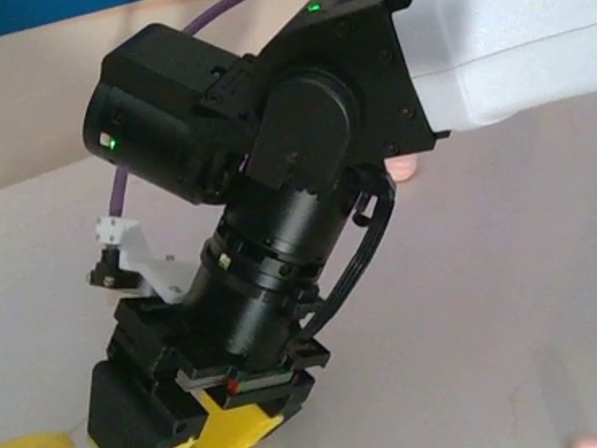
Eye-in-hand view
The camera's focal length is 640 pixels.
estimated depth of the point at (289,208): 28.3 cm
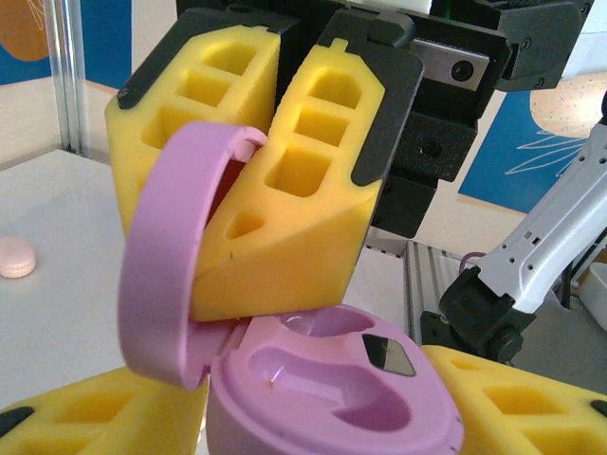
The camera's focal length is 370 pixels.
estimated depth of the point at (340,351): 6.6 cm
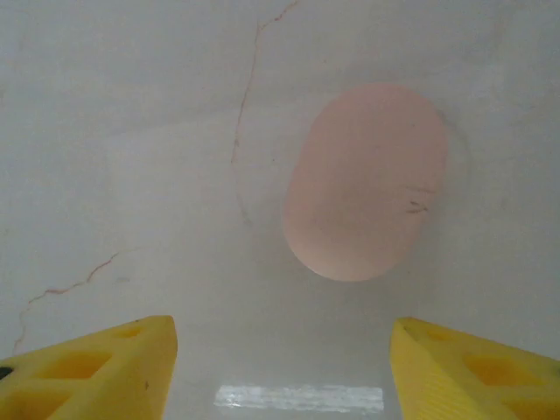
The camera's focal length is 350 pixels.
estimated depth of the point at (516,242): 11.4 cm
